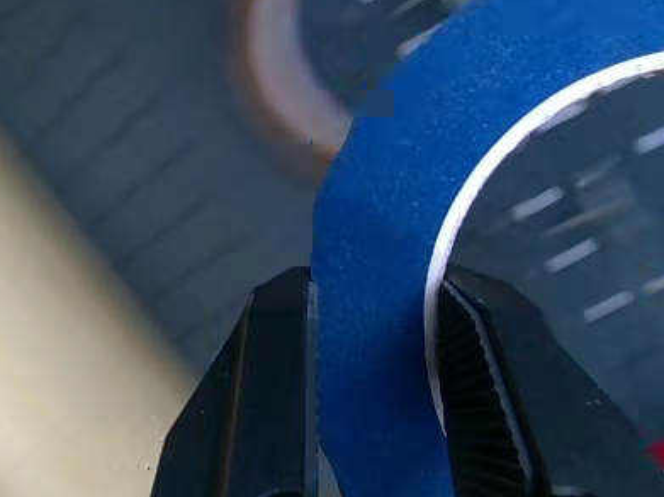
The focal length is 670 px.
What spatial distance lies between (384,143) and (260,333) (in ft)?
0.113

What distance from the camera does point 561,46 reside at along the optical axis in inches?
3.65

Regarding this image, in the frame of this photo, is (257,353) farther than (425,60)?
No

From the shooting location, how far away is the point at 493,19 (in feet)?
0.306

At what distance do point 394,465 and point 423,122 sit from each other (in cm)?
4.8

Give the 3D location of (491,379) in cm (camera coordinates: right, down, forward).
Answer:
(1.7, 1.4, 7.1)

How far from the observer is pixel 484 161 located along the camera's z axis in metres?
0.093

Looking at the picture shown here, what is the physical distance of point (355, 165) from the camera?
3.73 inches

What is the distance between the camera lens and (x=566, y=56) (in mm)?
93

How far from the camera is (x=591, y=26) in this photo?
0.092m

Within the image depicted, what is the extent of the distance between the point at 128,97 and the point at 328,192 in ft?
0.565

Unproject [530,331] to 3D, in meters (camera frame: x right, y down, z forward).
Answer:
(0.022, 0.009, 0.077)

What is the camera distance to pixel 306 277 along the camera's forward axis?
0.089m

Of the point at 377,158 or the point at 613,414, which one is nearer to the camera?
the point at 613,414

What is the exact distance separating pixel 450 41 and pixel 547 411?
53 millimetres

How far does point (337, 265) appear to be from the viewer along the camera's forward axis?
3.72 inches

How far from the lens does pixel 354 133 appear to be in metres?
0.095

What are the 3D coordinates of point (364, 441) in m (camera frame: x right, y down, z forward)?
(0.004, 0.027, 0.095)

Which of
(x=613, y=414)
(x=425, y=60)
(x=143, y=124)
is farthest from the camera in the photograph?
(x=143, y=124)

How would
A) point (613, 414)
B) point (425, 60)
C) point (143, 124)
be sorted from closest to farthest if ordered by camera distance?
point (613, 414) → point (425, 60) → point (143, 124)

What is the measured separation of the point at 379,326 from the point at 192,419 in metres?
0.034

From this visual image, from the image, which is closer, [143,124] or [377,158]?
[377,158]
